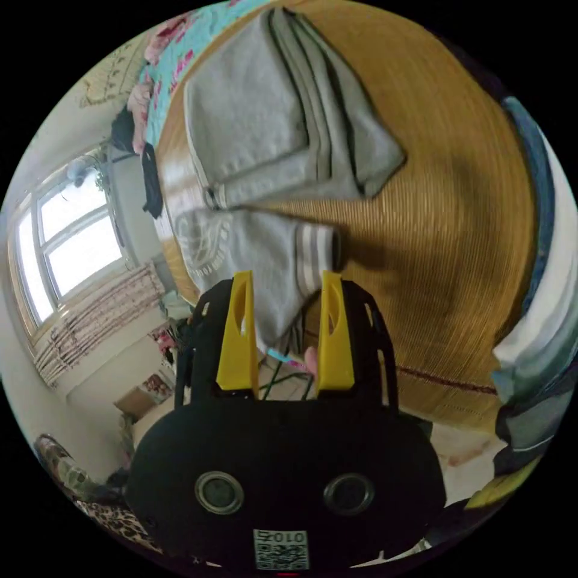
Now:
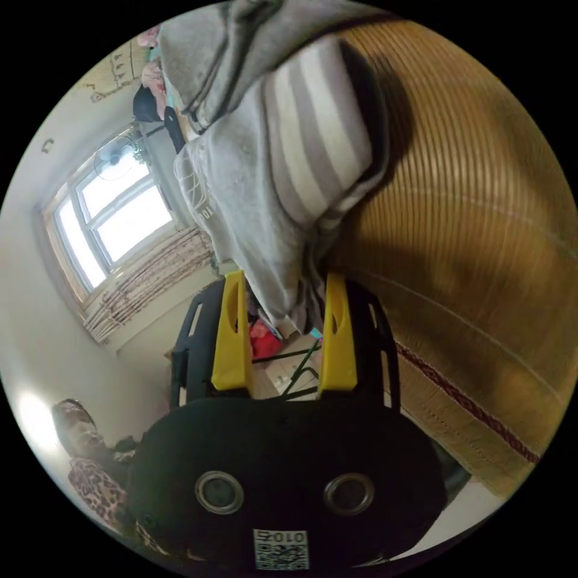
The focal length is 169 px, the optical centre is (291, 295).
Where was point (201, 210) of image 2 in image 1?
[203, 267]
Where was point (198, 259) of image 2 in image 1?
[148, 301]
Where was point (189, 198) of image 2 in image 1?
[192, 256]
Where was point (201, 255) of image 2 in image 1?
[151, 297]
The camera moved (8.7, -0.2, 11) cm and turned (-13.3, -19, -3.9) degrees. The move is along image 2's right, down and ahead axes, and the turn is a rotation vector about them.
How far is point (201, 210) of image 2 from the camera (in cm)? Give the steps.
Match in image 1: (203, 267)
Lens distortion: too large to triangulate
Depth by eye ≈ 24.7 cm
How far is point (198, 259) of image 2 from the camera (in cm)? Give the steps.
Match in image 1: (148, 301)
Lens distortion: too large to triangulate
Depth by eye ≈ 209.3 cm
